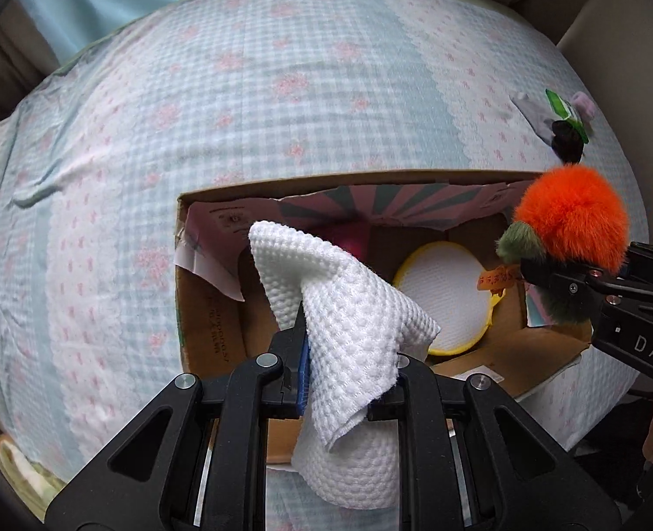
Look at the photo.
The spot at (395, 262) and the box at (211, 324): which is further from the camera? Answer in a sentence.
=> Comparing the box at (211, 324) and the spot at (395, 262), the more distant object is the spot at (395, 262).
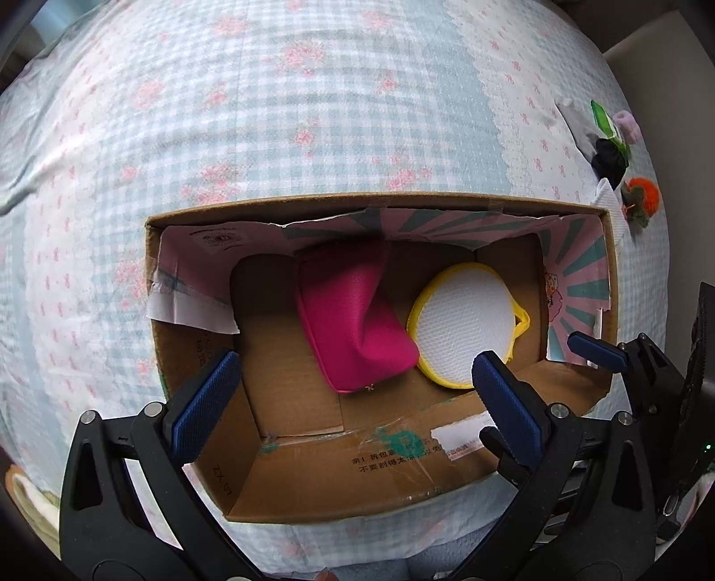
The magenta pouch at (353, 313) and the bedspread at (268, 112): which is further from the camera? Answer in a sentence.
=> Comparing the bedspread at (268, 112) and the magenta pouch at (353, 313), the more distant object is the bedspread.
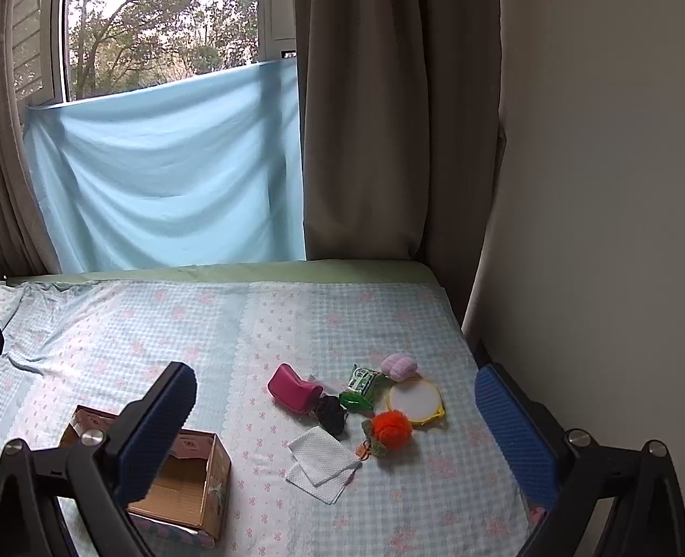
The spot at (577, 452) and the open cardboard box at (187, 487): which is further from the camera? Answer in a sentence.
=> Comparing the open cardboard box at (187, 487) and the spot at (577, 452), the more distant object is the open cardboard box at (187, 487).
